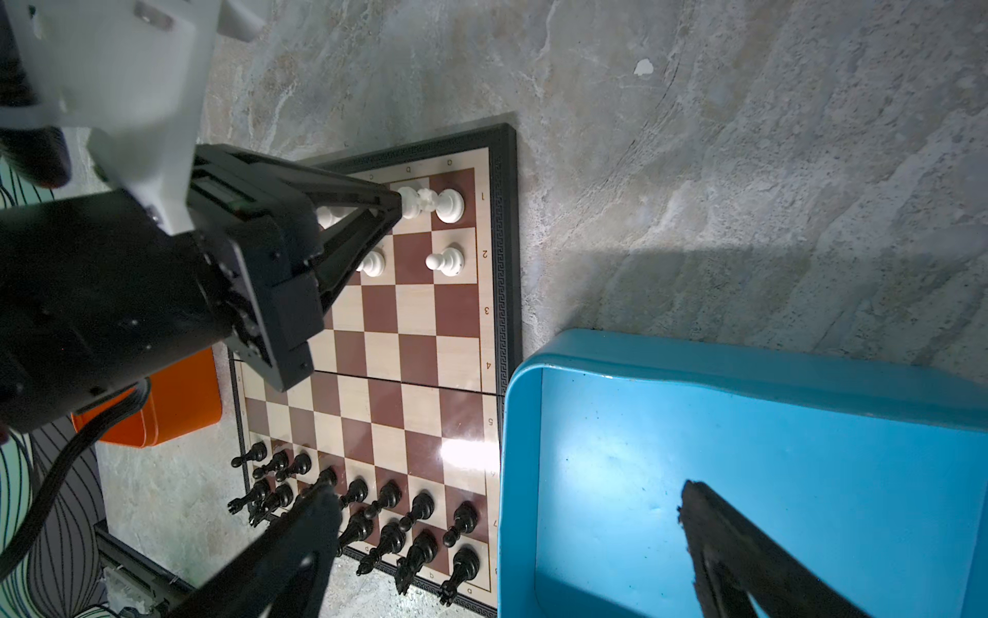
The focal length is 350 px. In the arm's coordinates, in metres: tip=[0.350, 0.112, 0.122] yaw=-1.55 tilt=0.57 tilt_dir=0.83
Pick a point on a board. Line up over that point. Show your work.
Board: pixel (396, 413)
Where the gripper would land: (588, 383)
Error right in the image ~ -0.131 m
Error up in the image ~ -0.033 m
Image right, in the arm's axes = (cos(yaw), sin(yaw)) = (cos(-1.55), sin(-1.55)) = (0.021, -1.000)
Image up, in the arm's axes = (-sin(yaw), cos(yaw)) = (1.000, 0.021)
Move = error right * image right + error up * image up = -0.131 * (0.021, -1.000) + (-0.033) * (1.000, 0.021) = (-0.036, 0.130) m
New position = tip + move = (0.350, 0.112) + (-0.036, 0.130) = (0.314, 0.242) m
Length of the move = sqrt((-0.036)**2 + 0.130**2) = 0.135 m
Lined up already (within 0.02 m)? 0.135 >= 0.02, so no
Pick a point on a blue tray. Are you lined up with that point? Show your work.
Blue tray: pixel (629, 415)
Where the gripper would land: (588, 383)
Error right in the image ~ 0.022 m
Error up in the image ~ -0.014 m
Image right, in the arm's axes = (cos(yaw), sin(yaw)) = (cos(-1.55), sin(-1.55)) = (0.021, -1.000)
Image up, in the arm's axes = (-sin(yaw), cos(yaw)) = (1.000, 0.021)
Move = error right * image right + error up * image up = 0.022 * (0.021, -1.000) + (-0.014) * (1.000, 0.021) = (-0.014, -0.022) m
New position = tip + move = (0.350, 0.112) + (-0.014, -0.022) = (0.336, 0.090) m
Length of the move = sqrt((-0.014)**2 + (-0.022)**2) = 0.026 m
Lined up (within 0.02 m)? 0.026 >= 0.02, so no
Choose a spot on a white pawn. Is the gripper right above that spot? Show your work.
White pawn: pixel (447, 262)
Where the gripper would land: (588, 383)
Error right in the image ~ -0.078 m
Error up in the image ~ 0.064 m
Image right, in the arm's axes = (cos(yaw), sin(yaw)) = (cos(-1.55), sin(-1.55)) = (0.021, -1.000)
Image up, in the arm's axes = (-sin(yaw), cos(yaw)) = (1.000, 0.021)
Move = error right * image right + error up * image up = -0.078 * (0.021, -1.000) + 0.064 * (1.000, 0.021) = (0.062, 0.079) m
New position = tip + move = (0.350, 0.112) + (0.062, 0.079) = (0.412, 0.191) m
Length of the move = sqrt(0.062**2 + 0.079**2) = 0.100 m
Lined up (within 0.02 m)? 0.100 >= 0.02, so no
